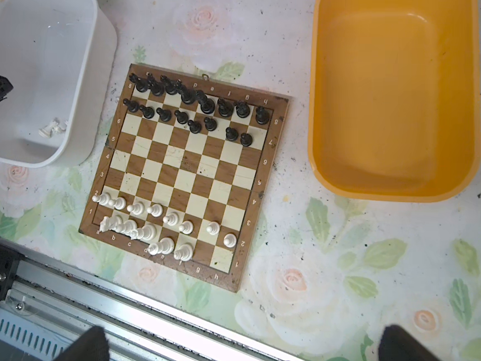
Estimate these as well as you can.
### Any idea how wide the board is? Measure in inches. Just the number.
9.5

### Compute the norm of the vector from the yellow plastic tray at x=394, y=147 to the board at x=200, y=174. Measure in inches. Just the number.
9.7

### I'd like the distance from the camera to the yellow plastic tray. Measure in inches. Just the number.
13.5

